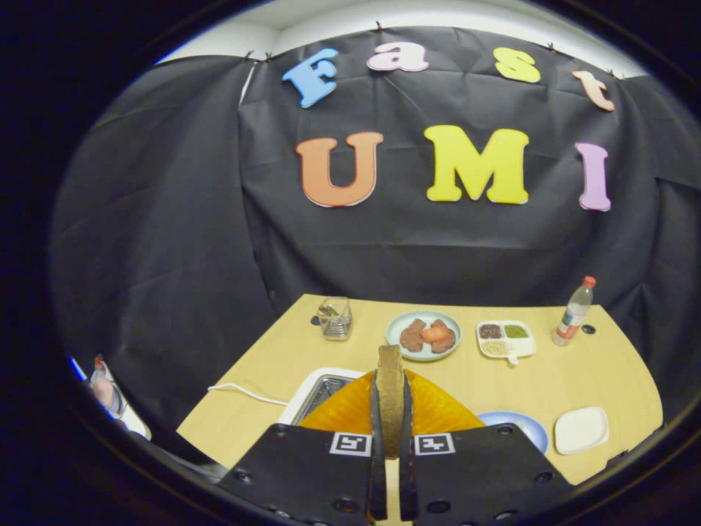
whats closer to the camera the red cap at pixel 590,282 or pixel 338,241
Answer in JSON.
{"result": "red cap at pixel 590,282"}
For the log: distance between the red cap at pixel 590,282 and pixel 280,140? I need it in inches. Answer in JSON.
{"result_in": 45.5}
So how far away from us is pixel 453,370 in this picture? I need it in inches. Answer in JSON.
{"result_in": 17.8}
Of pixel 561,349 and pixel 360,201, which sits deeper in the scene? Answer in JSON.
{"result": "pixel 360,201"}
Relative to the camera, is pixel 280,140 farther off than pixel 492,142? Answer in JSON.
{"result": true}
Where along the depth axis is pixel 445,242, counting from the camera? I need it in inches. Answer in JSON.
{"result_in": 29.8}
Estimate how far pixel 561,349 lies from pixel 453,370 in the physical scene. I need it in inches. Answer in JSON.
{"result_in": 12.8}
